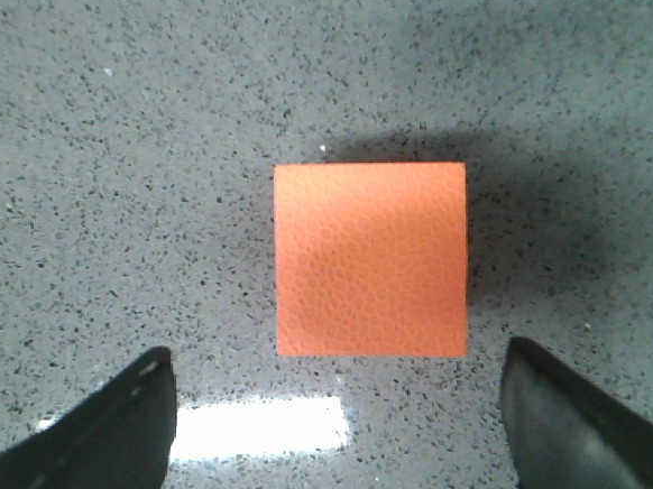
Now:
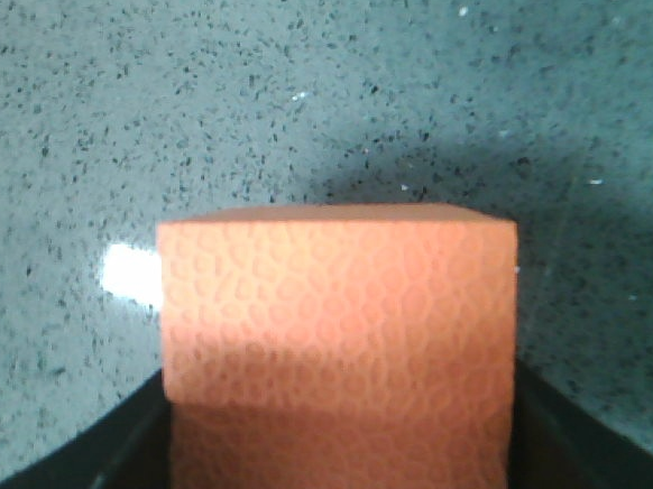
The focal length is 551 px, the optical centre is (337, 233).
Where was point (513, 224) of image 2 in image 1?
moved
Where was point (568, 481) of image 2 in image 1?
on the gripper
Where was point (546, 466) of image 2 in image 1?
on the gripper
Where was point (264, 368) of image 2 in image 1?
moved
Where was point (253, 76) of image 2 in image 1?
out of view
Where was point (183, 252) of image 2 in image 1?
moved
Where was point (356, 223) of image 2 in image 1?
moved
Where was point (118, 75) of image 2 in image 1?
out of view
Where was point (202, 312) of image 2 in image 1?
moved
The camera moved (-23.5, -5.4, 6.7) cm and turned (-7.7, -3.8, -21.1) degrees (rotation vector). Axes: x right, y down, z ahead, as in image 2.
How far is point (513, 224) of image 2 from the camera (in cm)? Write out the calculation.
In image 1: it moved, so can't triangulate
Depth ≈ 9.2 cm
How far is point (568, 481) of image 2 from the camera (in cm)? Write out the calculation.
In image 1: it moves with the camera, so can't triangulate
Depth ≈ 7.4 cm
